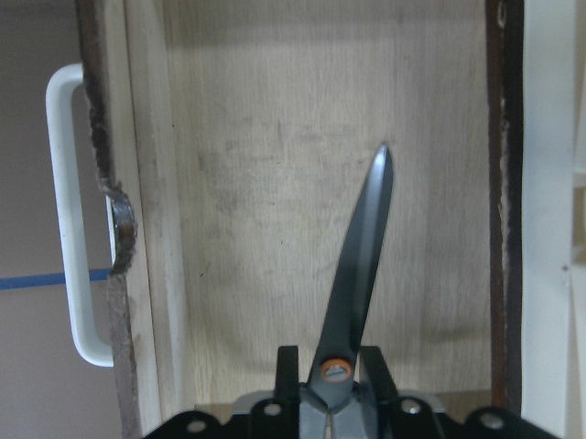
Operator: how wide the dark blade is? Tell me briefly.
Robot: About 0.5 in, judging by the image.
Operator: I'd like the distance from the camera to the dark blade. Tell me briefly.
Robot: About 5.7 in.
